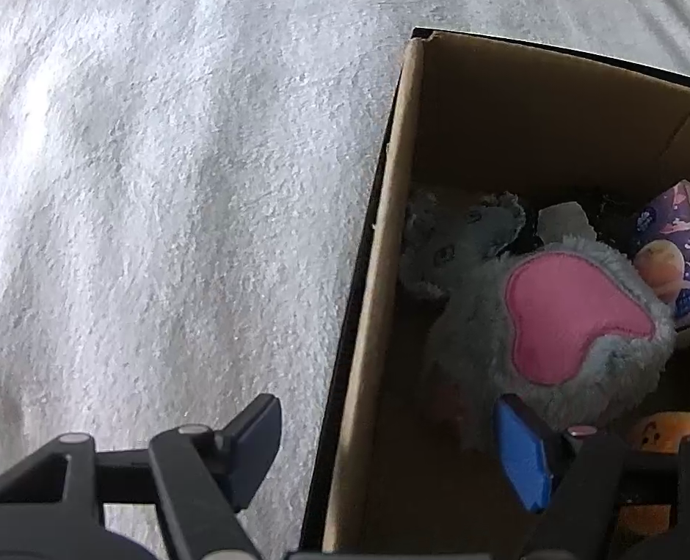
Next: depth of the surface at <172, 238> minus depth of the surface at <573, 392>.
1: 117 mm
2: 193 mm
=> 1
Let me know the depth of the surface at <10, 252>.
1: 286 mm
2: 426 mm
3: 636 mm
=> 1
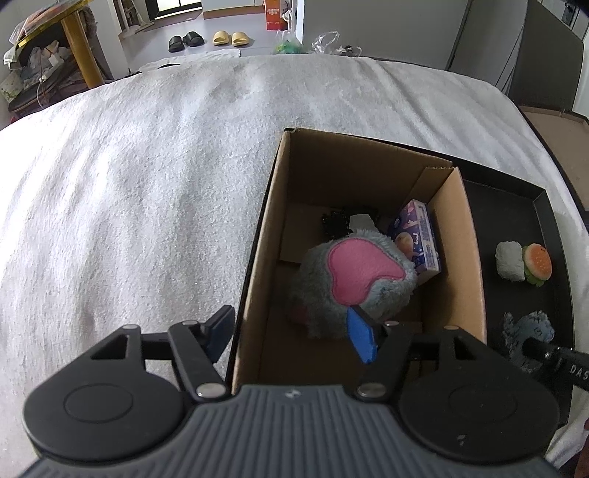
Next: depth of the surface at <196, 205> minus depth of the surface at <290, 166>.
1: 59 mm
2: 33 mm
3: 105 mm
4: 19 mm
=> 1
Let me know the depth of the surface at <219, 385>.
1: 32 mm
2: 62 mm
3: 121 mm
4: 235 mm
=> 2
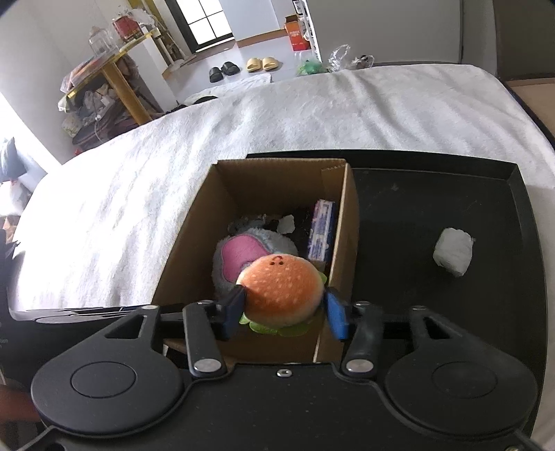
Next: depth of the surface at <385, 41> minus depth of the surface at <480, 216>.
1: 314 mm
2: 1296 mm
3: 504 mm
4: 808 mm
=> 4
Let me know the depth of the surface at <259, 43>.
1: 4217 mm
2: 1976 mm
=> 2
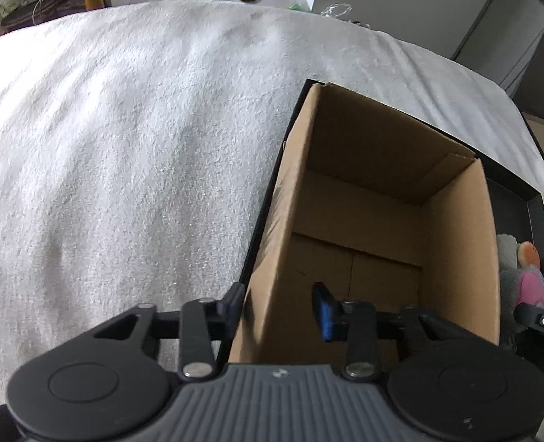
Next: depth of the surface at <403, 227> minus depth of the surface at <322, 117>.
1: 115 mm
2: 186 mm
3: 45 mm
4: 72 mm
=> 3
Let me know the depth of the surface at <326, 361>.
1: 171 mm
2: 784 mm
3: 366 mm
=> 1
